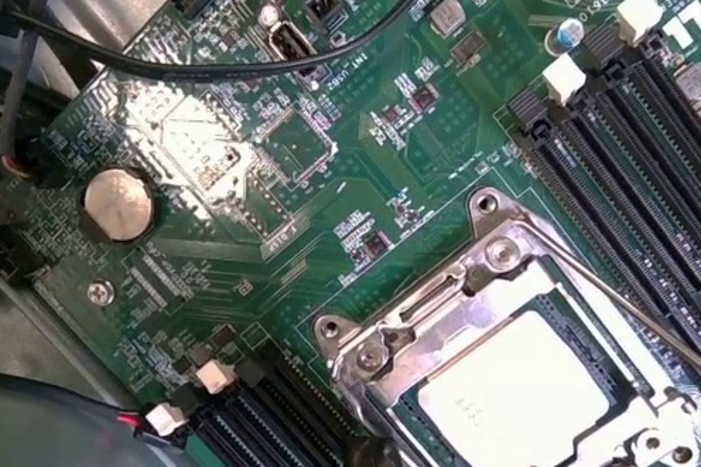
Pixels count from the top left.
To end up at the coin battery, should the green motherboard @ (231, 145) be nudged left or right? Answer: left
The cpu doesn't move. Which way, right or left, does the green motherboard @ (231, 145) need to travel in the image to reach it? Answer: right
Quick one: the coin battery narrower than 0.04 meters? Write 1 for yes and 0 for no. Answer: 1
